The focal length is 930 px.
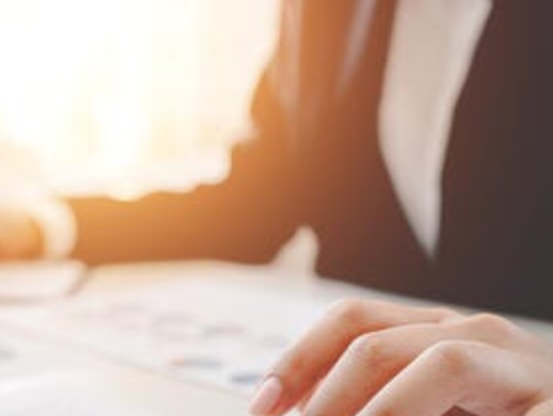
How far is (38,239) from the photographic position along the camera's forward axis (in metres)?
1.07

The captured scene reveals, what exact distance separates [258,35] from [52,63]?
648 mm

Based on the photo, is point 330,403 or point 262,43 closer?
point 330,403

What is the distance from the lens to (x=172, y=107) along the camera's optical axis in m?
2.81

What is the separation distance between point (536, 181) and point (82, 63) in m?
2.16

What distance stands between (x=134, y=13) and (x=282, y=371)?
246 cm

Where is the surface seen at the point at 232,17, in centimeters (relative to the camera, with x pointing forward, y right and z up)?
(282, -13, 58)

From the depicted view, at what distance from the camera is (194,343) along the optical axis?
0.72m

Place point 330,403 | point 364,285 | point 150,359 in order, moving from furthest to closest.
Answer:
point 364,285 → point 150,359 → point 330,403

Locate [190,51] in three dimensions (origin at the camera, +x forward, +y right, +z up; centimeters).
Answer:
(281, -26, 48)

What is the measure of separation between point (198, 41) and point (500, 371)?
2.49m

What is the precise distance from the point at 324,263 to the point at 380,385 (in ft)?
2.19

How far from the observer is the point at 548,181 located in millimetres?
908

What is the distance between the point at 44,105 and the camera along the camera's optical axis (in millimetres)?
2844

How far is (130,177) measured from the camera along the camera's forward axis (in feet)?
8.23

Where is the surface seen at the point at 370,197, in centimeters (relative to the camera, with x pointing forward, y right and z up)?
(105, 10, 1)

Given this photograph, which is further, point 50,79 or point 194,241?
point 50,79

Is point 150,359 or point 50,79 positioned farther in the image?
point 50,79

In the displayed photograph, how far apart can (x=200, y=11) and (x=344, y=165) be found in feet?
5.98

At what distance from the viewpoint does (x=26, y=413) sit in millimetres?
532

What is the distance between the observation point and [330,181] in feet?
3.58

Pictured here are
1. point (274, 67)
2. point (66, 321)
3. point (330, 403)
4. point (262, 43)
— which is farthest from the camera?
point (262, 43)

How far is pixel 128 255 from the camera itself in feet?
3.56
